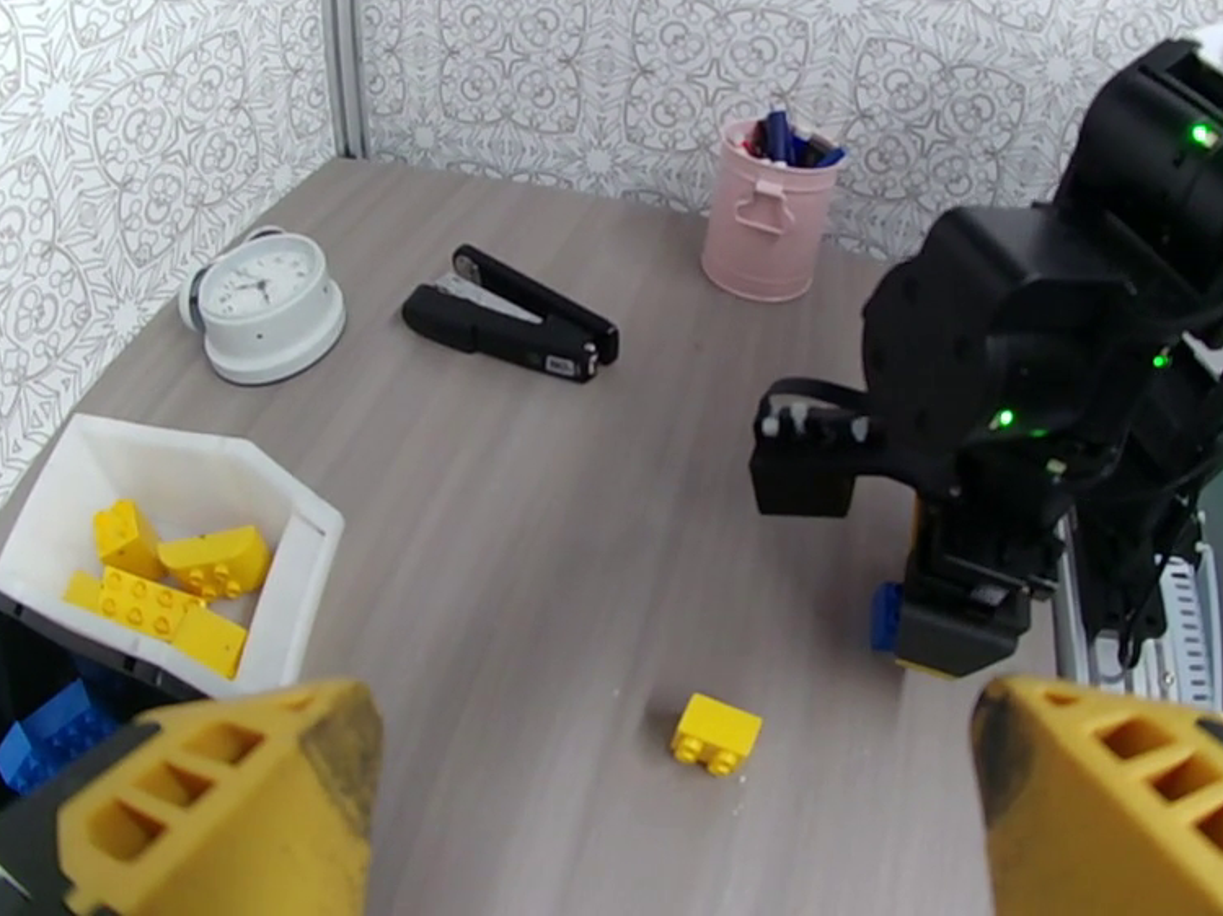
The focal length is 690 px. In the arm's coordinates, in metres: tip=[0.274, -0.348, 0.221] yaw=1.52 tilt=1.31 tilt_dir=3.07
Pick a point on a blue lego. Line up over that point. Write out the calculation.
Blue lego: at (883, 625)
Where the gripper would land: (627, 879)
Gap right in the image ≈ 0.126 m
Gap up in the image ≈ 0.123 m
Image right, in the arm's axes = (cos(yaw), sin(yaw)) = (cos(1.52), sin(1.52)) = (0.051, 0.999)
Image up, in the arm's axes = (-sin(yaw), cos(yaw)) = (-0.999, 0.051)
Move = gap right · image right + gap up · image up = 0.126 · (0.051, 0.999) + 0.123 · (-0.999, 0.051) = (-0.116, 0.132) m
Target = tip + move = (0.274, -0.348) + (-0.116, 0.132) = (0.158, -0.216) m
Length of the move = √((-0.116)² + 0.132²) = 0.176 m
Lined up before moving (within 0.02 m)? 0.176 ≥ 0.02, so no
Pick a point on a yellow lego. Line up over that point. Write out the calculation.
Yellow lego: at (715, 735)
Where the gripper would land: (627, 879)
Gap right in the image ≈ 0.035 m
Gap up in the image ≈ 0.061 m
Image right, in the arm's axes = (cos(yaw), sin(yaw)) = (cos(1.52), sin(1.52)) = (0.051, 0.999)
Image up, in the arm's axes = (-sin(yaw), cos(yaw)) = (-0.999, 0.051)
Move = gap right · image right + gap up · image up = 0.035 · (0.051, 0.999) + 0.061 · (-0.999, 0.051) = (-0.059, 0.038) m
Target = tip + move = (0.274, -0.348) + (-0.059, 0.038) = (0.215, -0.310) m
Length of the move = √((-0.059)² + 0.038²) = 0.070 m
Lined up before moving (within 0.02 m)? 0.070 ≥ 0.02, so no
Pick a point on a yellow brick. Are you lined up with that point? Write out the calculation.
Yellow brick: at (207, 639)
Where the gripper would land: (627, 879)
Gap right in the image ≈ -0.201 m
Gap up in the image ≈ 0.072 m
Image right, in the arm's axes = (cos(yaw), sin(yaw)) = (cos(1.52), sin(1.52)) = (0.051, 0.999)
Image up, in the arm's axes = (-sin(yaw), cos(yaw)) = (-0.999, 0.051)
Move = gap right · image right + gap up · image up = -0.201 · (0.051, 0.999) + 0.072 · (-0.999, 0.051) = (-0.082, -0.197) m
Target = tip + move = (0.274, -0.348) + (-0.082, -0.197) = (0.192, -0.545) m
Length of the move = √((-0.082)² + (-0.197)²) = 0.213 m
Lined up (within 0.02 m)? 0.213 ≥ 0.02, so no
